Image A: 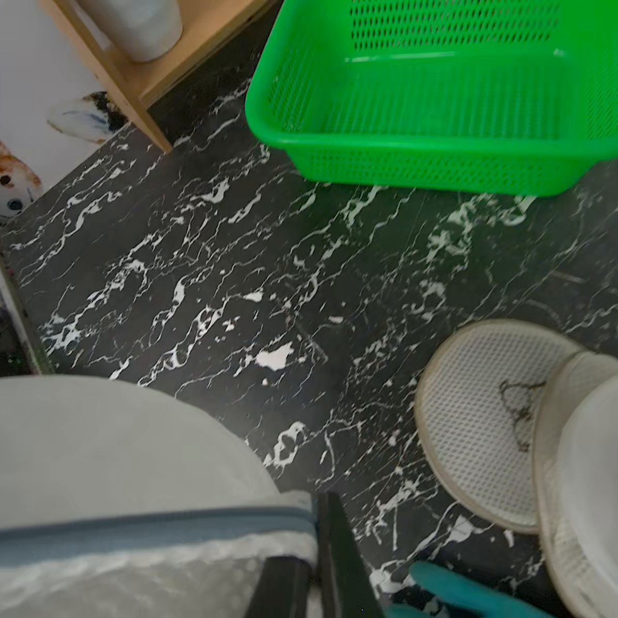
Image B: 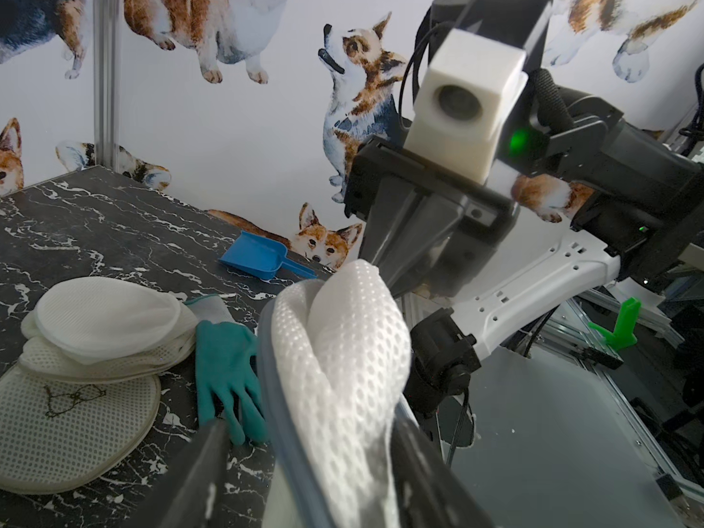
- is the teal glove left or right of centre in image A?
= right
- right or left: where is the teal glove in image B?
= left
